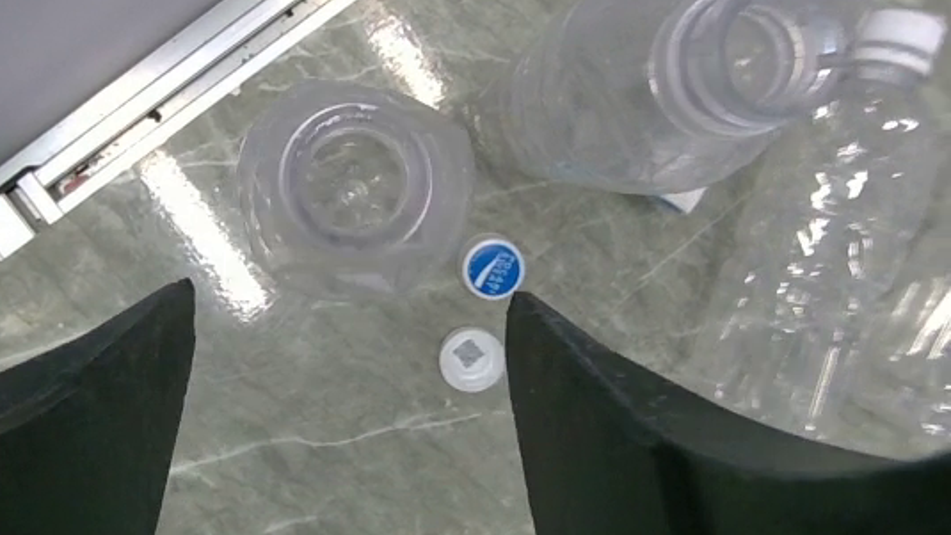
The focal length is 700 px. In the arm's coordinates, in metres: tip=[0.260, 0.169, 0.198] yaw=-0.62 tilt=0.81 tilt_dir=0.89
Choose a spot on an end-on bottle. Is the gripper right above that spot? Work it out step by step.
End-on bottle: pixel (352, 189)
Spot straight below the gripper: (348, 229)
Gap right in the picture ≈ 0.002 m
Gap up in the picture ≈ 0.020 m
Picture right, in the arm's axes = (cos(yaw), sin(yaw)) = (cos(-0.62), sin(-0.62)) = (0.814, -0.581)
Picture up, in the arm's axes = (-sin(yaw), cos(yaw)) = (0.581, 0.814)
Move = gap right * picture right + gap up * picture up = 0.002 * (0.814, -0.581) + 0.020 * (0.581, 0.814) = (0.013, 0.015) m
New position = tip + move = (0.260, 0.169) + (0.013, 0.015) = (0.273, 0.184) m
Distance to move = sqrt(0.013^2 + 0.015^2) = 0.01985 m
Lined up (within 0.02 m)? 0.01985 < 0.02, so yes
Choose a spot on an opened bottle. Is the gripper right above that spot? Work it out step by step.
Opened bottle: pixel (649, 91)
Spot straight below the gripper: (348, 229)
Gap right in the picture ≈ 0.063 m
Gap up in the picture ≈ 0.045 m
Picture right, in the arm's axes = (cos(yaw), sin(yaw)) = (cos(-0.62), sin(-0.62)) = (0.814, -0.581)
Picture up, in the arm's axes = (-sin(yaw), cos(yaw)) = (0.581, 0.814)
Move = gap right * picture right + gap up * picture up = 0.063 * (0.814, -0.581) + 0.045 * (0.581, 0.814) = (0.077, 0.000) m
New position = tip + move = (0.260, 0.169) + (0.077, 0.000) = (0.337, 0.169) m
Distance to move = sqrt(0.077^2 + 0.000^2) = 0.077 m
Lined up (within 0.02 m)? 0.077 >= 0.02, so no
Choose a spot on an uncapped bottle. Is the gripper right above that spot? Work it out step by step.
Uncapped bottle: pixel (614, 118)
Spot straight below the gripper: (348, 229)
Gap right in the picture ≈ 0.063 m
Gap up in the picture ≈ 0.041 m
Picture right, in the arm's axes = (cos(yaw), sin(yaw)) = (cos(-0.62), sin(-0.62)) = (0.814, -0.581)
Picture up, in the arm's axes = (-sin(yaw), cos(yaw)) = (0.581, 0.814)
Move = gap right * picture right + gap up * picture up = 0.063 * (0.814, -0.581) + 0.041 * (0.581, 0.814) = (0.075, -0.003) m
New position = tip + move = (0.260, 0.169) + (0.075, -0.003) = (0.335, 0.166) m
Distance to move = sqrt(0.075^2 + (-0.003)^2) = 0.075 m
Lined up (within 0.02 m)? 0.075 >= 0.02, so no
